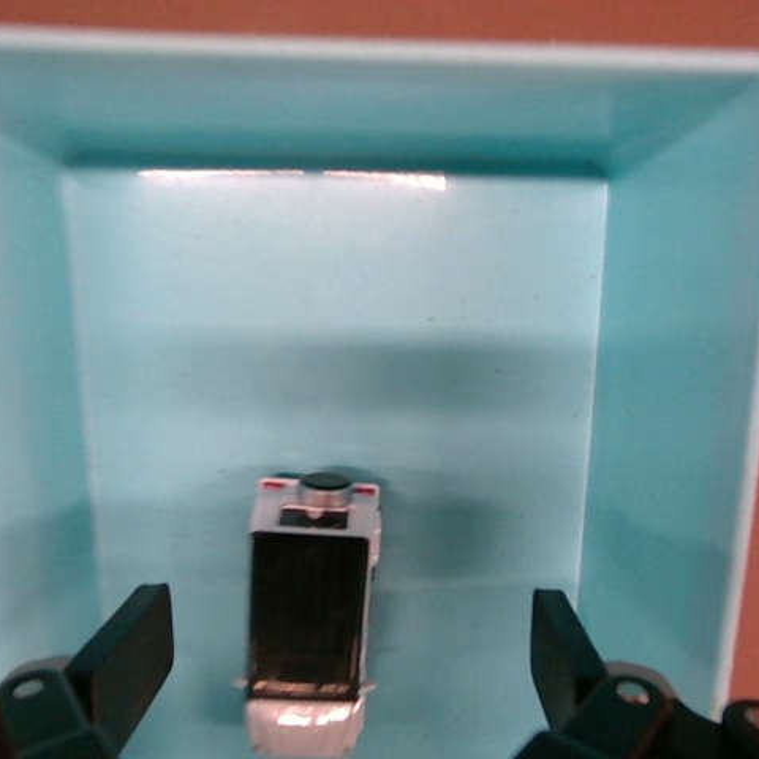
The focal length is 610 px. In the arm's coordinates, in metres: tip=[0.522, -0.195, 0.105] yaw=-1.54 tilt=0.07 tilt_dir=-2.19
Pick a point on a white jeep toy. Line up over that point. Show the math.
White jeep toy: pixel (307, 619)
Going straight down, the gripper lands at: (356, 512)
Error right in the image ~ -0.019 m
Error up in the image ~ -0.034 m
Image right, in the arm's axes = (cos(yaw), sin(yaw)) = (cos(-1.54), sin(-1.54)) = (0.031, -1.000)
Image up, in the arm's axes = (-sin(yaw), cos(yaw)) = (1.000, 0.031)
Move = error right * image right + error up * image up = -0.019 * (0.031, -1.000) + (-0.034) * (1.000, 0.031) = (-0.035, 0.018) m
New position = tip + move = (0.522, -0.195) + (-0.035, 0.018) = (0.487, -0.177) m
Distance to move = sqrt((-0.035)**2 + 0.018**2) = 0.039 m
Lined up before the move (within 0.02 m)? 0.039 >= 0.02, so no
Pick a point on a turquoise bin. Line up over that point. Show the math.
Turquoise bin: pixel (672, 396)
Going straight down, the gripper lands at: (356, 512)
Error right in the image ~ 0.107 m
Error up in the image ~ 0.047 m
Image right, in the arm's axes = (cos(yaw), sin(yaw)) = (cos(-1.54), sin(-1.54)) = (0.031, -1.000)
Image up, in the arm's axes = (-sin(yaw), cos(yaw)) = (1.000, 0.031)
Move = error right * image right + error up * image up = 0.107 * (0.031, -1.000) + 0.047 * (1.000, 0.031) = (0.050, -0.106) m
New position = tip + move = (0.522, -0.195) + (0.050, -0.106) = (0.572, -0.301) m
Distance to move = sqrt(0.050**2 + (-0.106)**2) = 0.117 m
Lined up before the move (within 0.02 m)? 0.117 >= 0.02, so no
